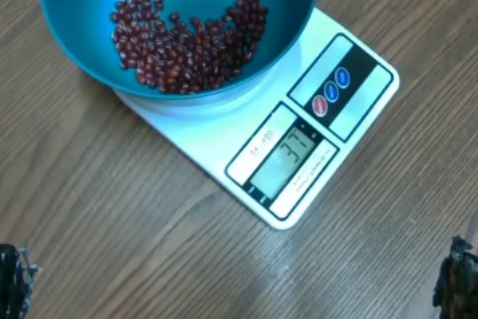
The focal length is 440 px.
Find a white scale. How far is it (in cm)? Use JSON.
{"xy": [269, 134], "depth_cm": 31.3}
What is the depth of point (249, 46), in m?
0.309
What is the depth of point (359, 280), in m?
0.303
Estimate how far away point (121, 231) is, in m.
0.314
